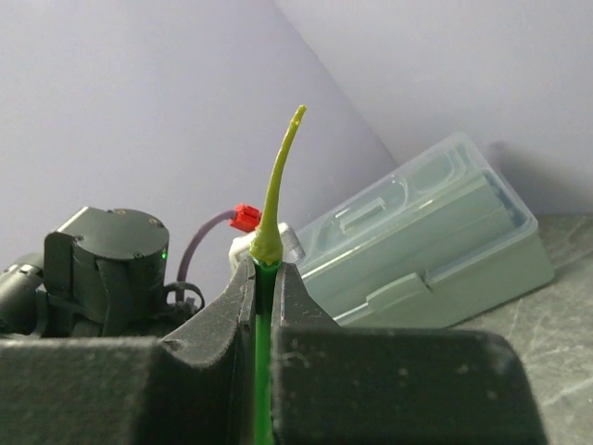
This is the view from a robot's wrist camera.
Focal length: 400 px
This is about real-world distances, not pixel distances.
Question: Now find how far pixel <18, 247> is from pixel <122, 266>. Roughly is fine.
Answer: About 63 centimeters

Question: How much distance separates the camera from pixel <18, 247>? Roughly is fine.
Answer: About 71 centimeters

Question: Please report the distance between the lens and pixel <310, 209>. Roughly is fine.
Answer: About 86 centimeters

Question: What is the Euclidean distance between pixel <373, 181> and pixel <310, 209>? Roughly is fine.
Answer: About 17 centimeters

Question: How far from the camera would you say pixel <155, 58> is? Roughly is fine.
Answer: About 75 centimeters

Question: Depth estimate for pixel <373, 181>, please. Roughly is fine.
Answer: About 92 centimeters

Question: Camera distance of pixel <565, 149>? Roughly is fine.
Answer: About 60 centimeters

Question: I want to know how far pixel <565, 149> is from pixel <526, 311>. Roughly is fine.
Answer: About 25 centimeters

